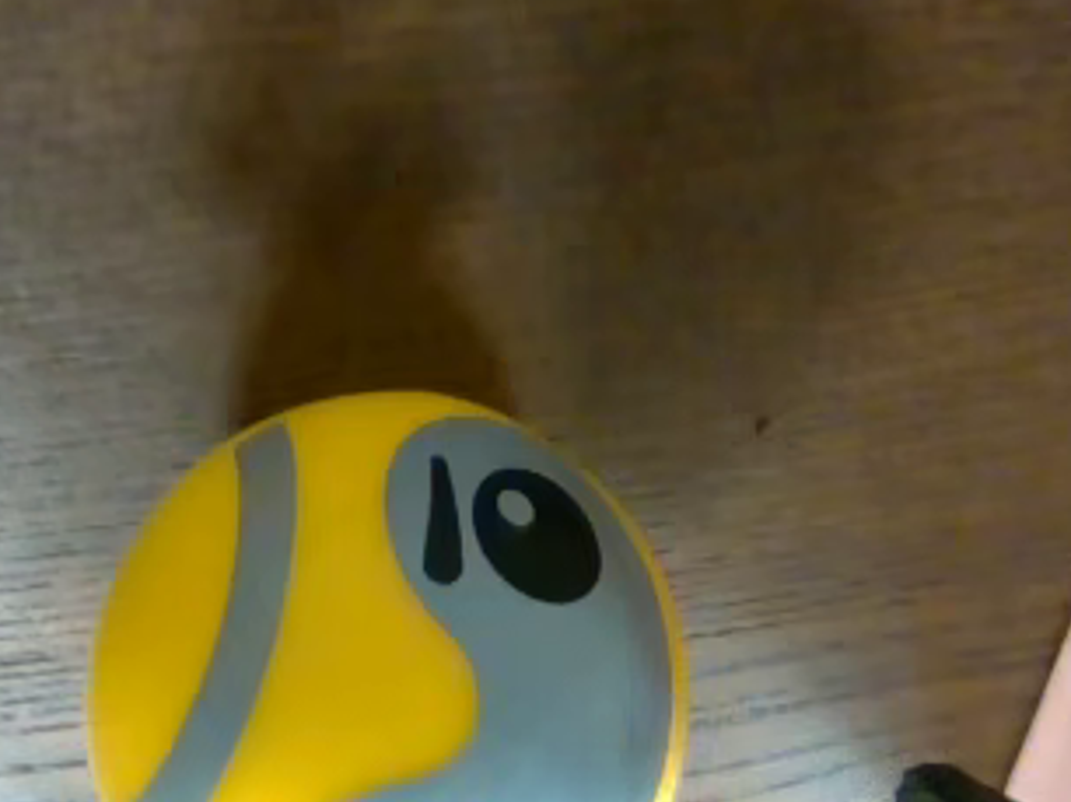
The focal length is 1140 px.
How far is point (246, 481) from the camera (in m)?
0.100
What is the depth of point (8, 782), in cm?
16.2
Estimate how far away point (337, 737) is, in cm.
8.7
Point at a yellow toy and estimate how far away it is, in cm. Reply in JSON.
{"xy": [383, 719], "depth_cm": 8.7}
